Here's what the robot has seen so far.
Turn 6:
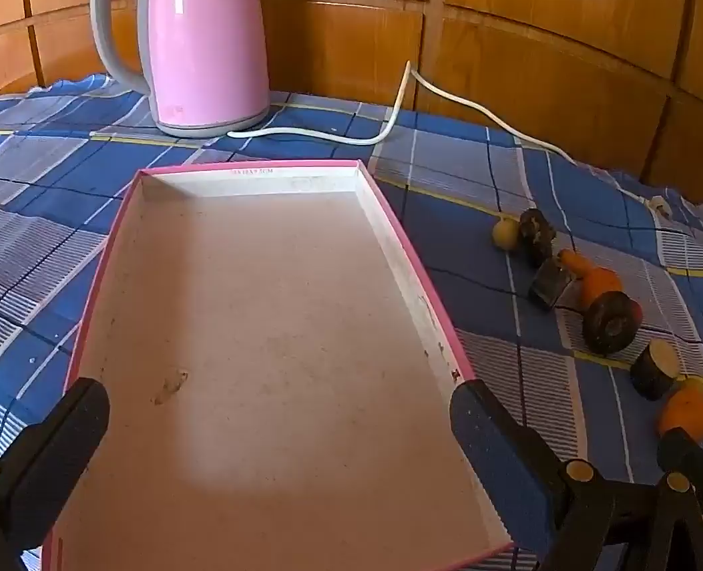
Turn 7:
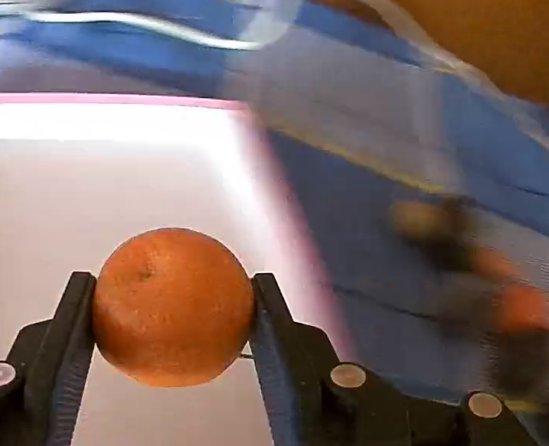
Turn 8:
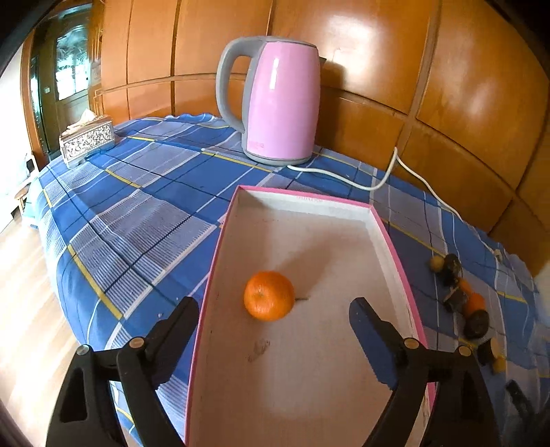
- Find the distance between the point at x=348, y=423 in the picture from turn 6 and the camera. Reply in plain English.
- About 19.3 cm.
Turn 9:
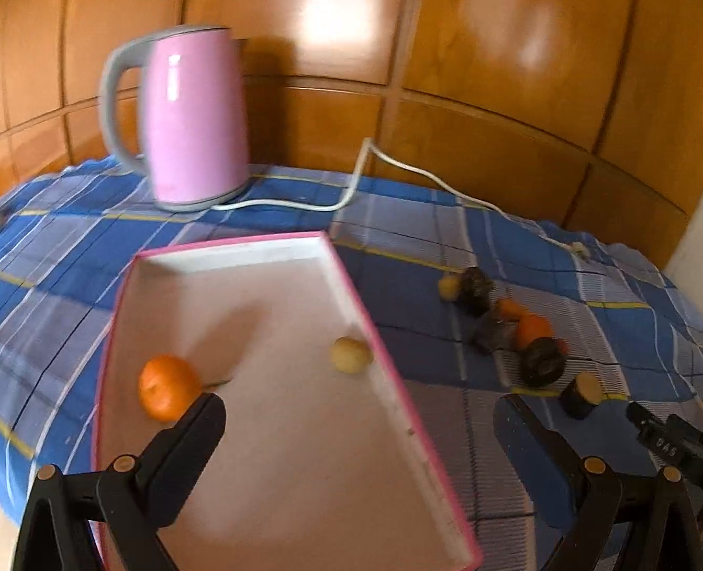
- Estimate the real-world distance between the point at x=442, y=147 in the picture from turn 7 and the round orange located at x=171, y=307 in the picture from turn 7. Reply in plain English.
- About 32.9 cm, straight-line.
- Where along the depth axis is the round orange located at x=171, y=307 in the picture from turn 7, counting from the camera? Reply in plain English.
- It's roughly 9.5 cm from the lens.
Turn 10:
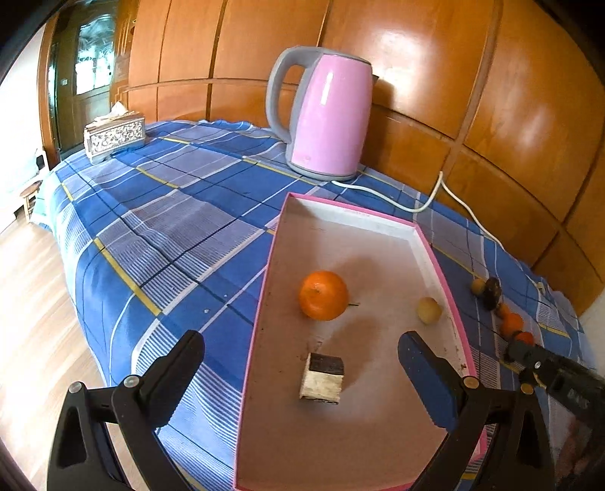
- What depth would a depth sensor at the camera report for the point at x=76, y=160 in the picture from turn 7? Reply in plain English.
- Maybe 22.6 cm.
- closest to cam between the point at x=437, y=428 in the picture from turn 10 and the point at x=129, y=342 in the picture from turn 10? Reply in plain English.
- The point at x=437, y=428 in the picture from turn 10 is in front.
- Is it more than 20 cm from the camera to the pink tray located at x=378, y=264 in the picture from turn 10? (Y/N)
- Y
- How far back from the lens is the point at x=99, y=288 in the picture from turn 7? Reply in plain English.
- 9.9 cm.
